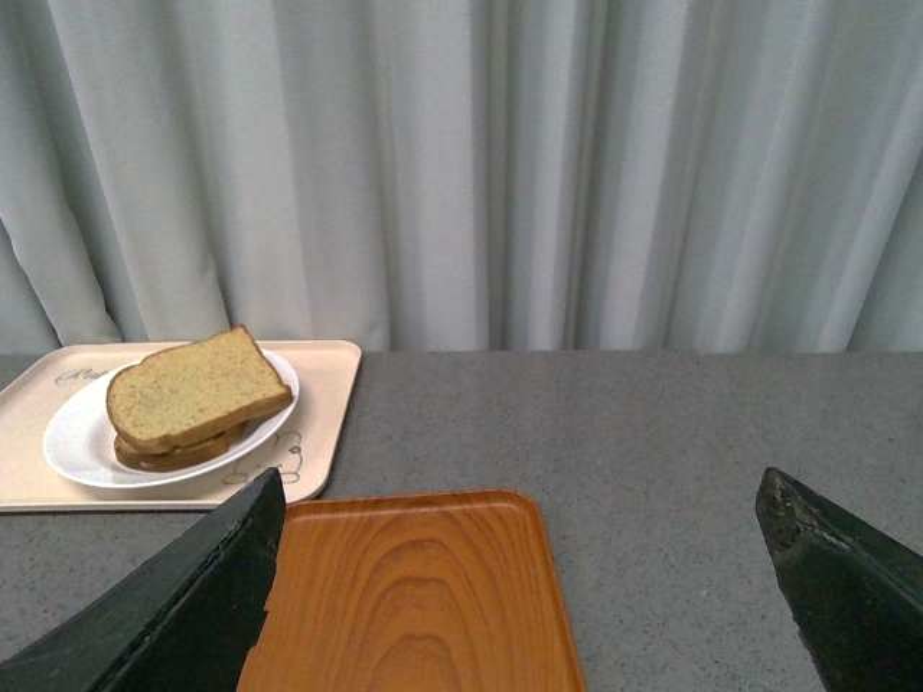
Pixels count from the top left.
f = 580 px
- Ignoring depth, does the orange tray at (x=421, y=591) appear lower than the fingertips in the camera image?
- yes
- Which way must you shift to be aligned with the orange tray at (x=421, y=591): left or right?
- left
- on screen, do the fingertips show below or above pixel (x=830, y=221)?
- below
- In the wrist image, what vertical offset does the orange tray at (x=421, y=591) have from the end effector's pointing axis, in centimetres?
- 27.6 centimetres down
